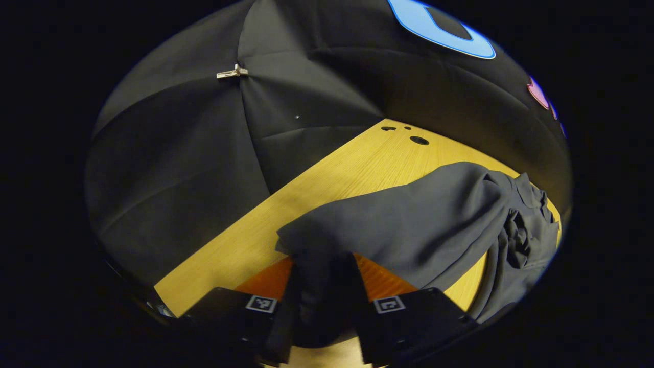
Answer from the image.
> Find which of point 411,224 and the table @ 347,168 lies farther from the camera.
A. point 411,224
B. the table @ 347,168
B.
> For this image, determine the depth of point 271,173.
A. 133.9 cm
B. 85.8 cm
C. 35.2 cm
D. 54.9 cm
D.
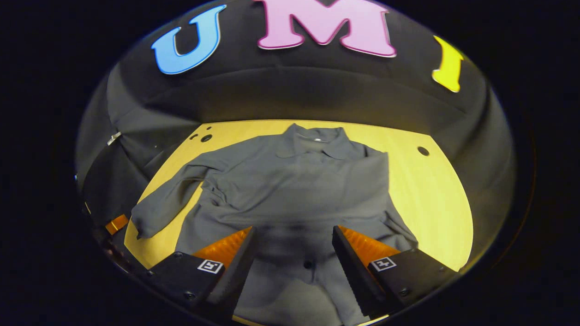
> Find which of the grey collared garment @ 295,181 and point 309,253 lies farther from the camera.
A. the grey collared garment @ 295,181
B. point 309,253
A.
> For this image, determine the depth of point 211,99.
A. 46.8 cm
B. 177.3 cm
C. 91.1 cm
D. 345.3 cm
A.
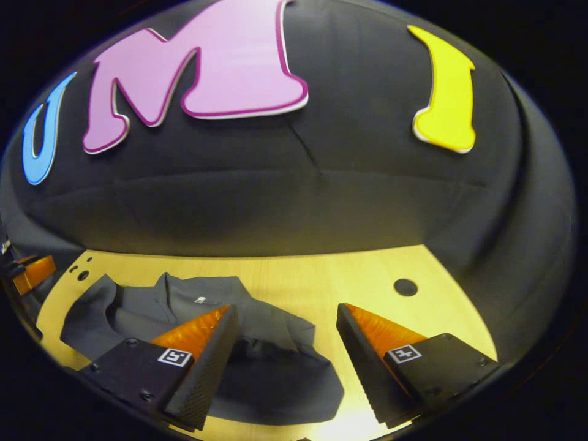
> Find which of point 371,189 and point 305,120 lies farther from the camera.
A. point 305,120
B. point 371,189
B.
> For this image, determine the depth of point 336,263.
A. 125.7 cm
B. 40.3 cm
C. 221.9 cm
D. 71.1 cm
B.
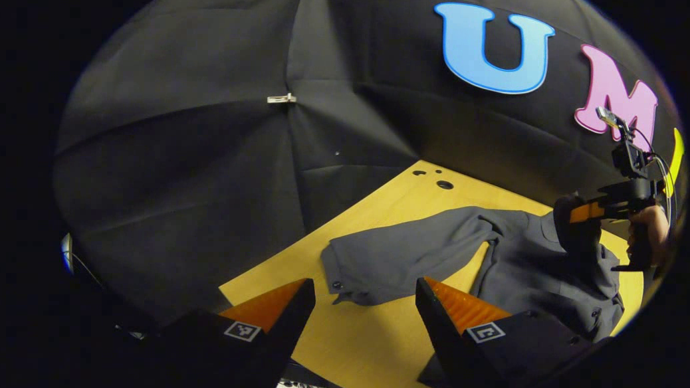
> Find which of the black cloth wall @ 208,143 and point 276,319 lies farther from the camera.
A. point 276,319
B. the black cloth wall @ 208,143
B.
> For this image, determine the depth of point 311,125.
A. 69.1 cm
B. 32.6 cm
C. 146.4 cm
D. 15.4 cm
A.
